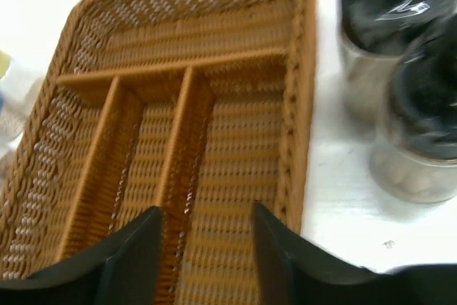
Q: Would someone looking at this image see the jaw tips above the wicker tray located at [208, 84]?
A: No.
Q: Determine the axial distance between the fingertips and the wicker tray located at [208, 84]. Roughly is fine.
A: Roughly 17 cm ahead of the tips.
